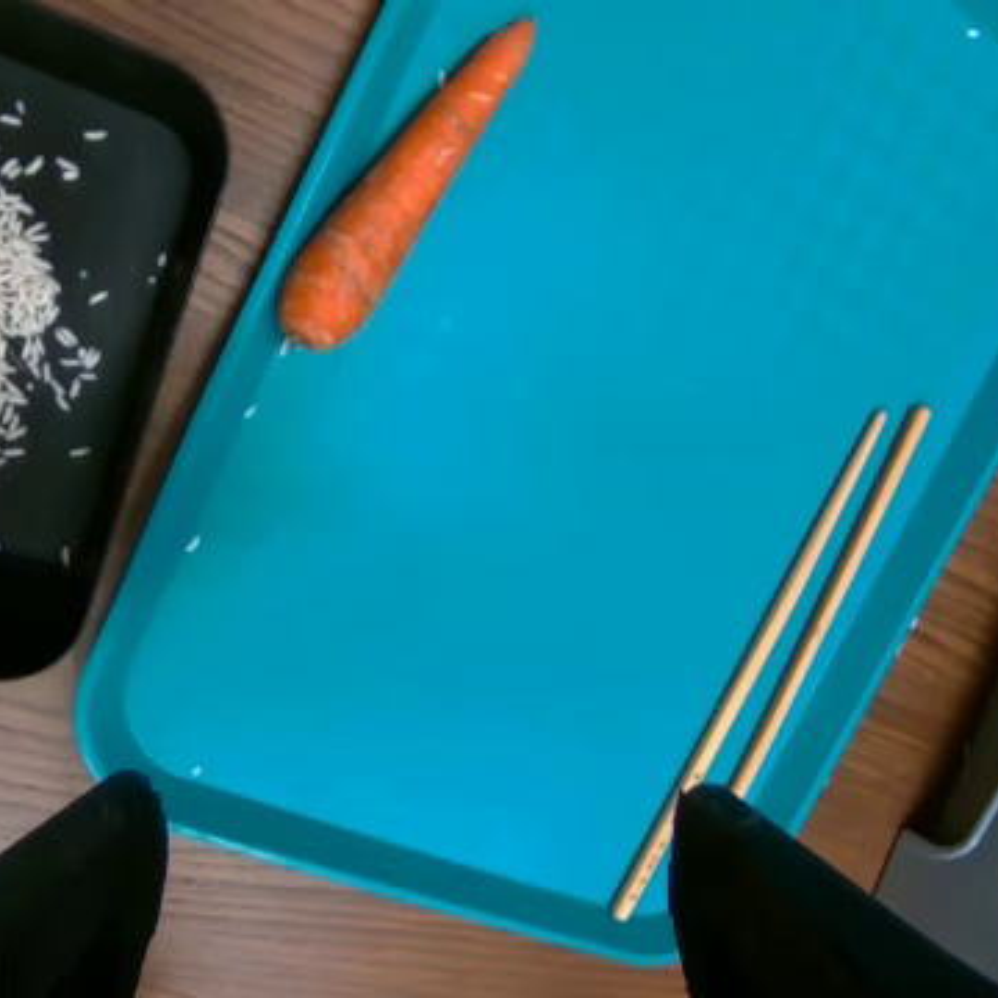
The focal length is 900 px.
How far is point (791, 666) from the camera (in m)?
0.387
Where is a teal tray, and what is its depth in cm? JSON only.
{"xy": [785, 220], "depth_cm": 34.0}
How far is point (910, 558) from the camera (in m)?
0.385
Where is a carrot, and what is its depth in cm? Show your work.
Position in the image: (347, 264)
Edges: (381, 159), (441, 199)
Span in pixels = sqrt((441 - 381)^2 + (199 - 159)^2) = 72 px
Physical span ≈ 2.3 cm
Distance from the camera = focal length * physical span / span in pixels = 900 * 2.3 / 72 = 28.8 cm
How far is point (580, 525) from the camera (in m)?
0.348
